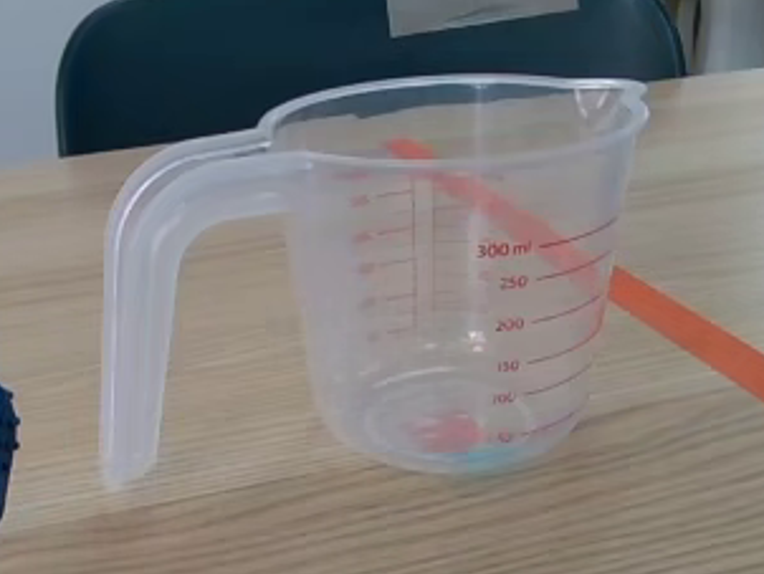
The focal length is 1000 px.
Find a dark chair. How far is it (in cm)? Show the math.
Position in the image: (332, 46)
Edge pixels: (57, 81), (661, 2)
Size in pixels = √((661 − 57)² + (81 − 2)²) = 609 px
True size ≈ 42.1 cm
Depth = focal length × true size / size in pixels = 1000 × 42.1 / 609 = 69.1 cm
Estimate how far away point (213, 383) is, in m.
0.321
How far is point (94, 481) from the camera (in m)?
0.274
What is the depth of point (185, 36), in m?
0.674
